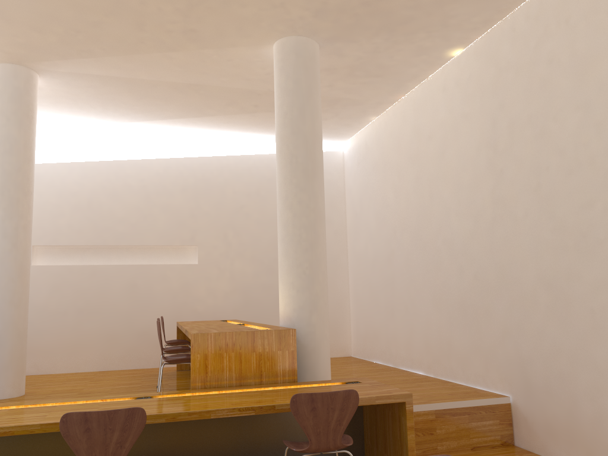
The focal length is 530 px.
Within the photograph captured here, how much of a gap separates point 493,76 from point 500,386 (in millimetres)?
2631

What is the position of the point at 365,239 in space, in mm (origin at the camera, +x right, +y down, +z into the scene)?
(852, 160, 7297)

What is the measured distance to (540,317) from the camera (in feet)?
12.9

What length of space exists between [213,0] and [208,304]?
429 centimetres

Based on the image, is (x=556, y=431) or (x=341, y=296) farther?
(x=341, y=296)

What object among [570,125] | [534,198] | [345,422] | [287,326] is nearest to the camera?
[345,422]

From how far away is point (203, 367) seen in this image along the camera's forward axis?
368 centimetres

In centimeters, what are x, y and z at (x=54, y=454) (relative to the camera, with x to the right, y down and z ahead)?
(-157, 142, 331)

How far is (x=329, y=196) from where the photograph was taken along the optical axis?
8024 millimetres

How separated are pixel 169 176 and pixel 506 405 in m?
5.22

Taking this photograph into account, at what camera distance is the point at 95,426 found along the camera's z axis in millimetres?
2481

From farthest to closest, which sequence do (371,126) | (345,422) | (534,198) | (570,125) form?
(371,126) > (534,198) > (570,125) > (345,422)

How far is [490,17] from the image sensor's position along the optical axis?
4.37 meters

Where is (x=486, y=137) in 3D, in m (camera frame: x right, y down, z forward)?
(1.60, -0.79, 4.61)

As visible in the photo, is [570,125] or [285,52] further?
[285,52]

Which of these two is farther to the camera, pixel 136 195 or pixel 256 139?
pixel 256 139

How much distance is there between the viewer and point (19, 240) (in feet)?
16.8

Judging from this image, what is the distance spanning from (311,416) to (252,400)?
1.58ft

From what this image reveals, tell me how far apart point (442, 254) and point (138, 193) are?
14.0 feet

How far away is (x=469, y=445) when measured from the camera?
410 cm

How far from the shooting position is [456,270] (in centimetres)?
505

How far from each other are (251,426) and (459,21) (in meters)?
3.63

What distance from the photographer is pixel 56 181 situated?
703 centimetres
